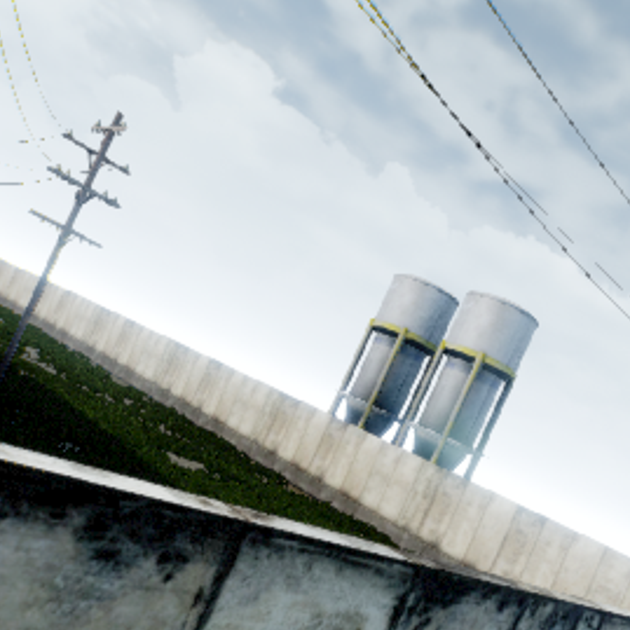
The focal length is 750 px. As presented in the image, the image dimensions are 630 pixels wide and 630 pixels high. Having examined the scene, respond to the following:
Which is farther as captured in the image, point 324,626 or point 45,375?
point 45,375

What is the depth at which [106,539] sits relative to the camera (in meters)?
2.68

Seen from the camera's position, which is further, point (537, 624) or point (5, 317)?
point (5, 317)

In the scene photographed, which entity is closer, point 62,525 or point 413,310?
point 62,525

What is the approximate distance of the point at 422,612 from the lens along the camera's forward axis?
12.8ft

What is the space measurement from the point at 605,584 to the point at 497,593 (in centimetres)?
2130

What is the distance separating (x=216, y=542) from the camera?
2.98m

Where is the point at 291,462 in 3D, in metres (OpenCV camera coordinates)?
(-0.98, 7.22, 35.14)

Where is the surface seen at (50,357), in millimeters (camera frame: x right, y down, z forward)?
(-14028, 2658, 41924)

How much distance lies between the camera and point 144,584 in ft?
9.22

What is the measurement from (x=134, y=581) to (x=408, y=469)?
2825 cm

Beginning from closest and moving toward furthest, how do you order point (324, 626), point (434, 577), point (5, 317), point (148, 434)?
1. point (324, 626)
2. point (434, 577)
3. point (148, 434)
4. point (5, 317)

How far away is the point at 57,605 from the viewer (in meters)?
2.61

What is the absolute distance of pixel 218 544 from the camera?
118 inches

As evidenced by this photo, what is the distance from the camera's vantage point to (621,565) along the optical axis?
73.8 ft

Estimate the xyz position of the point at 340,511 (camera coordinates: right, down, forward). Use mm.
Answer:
(1217, 8719, 31716)

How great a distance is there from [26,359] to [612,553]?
1155 inches

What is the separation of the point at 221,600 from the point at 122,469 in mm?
18568

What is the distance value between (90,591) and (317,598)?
114 centimetres

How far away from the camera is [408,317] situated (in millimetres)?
42121

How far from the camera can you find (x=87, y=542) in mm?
2643

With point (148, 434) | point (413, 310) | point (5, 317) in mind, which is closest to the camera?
point (148, 434)

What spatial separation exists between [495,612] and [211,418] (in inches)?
1468
